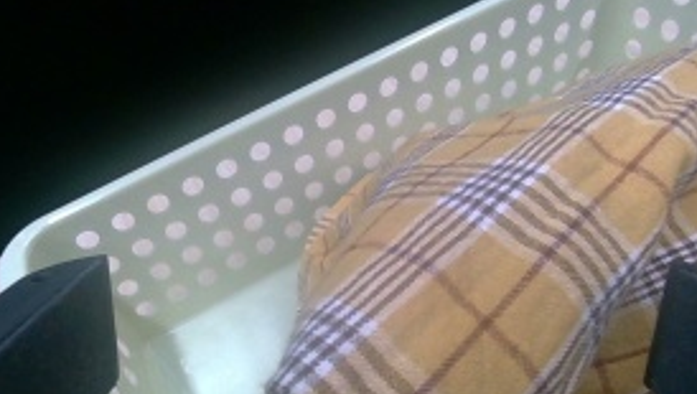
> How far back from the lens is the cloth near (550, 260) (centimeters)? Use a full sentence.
Relative to the camera, the cloth near (550, 260) sits at a depth of 8.9 cm.
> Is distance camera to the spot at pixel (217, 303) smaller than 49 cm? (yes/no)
yes
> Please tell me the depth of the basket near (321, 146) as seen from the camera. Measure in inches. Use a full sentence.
The basket near (321, 146) has a depth from the camera of 9.4 in.
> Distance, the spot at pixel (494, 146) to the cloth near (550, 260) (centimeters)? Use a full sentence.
The real-world distance between the spot at pixel (494, 146) and the cloth near (550, 260) is approximately 3.6 cm.
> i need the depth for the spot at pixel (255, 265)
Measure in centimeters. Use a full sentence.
In camera coordinates, the spot at pixel (255, 265) has a depth of 25.8 cm.
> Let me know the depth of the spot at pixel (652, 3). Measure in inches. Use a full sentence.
The spot at pixel (652, 3) sits 10.1 in from the camera.
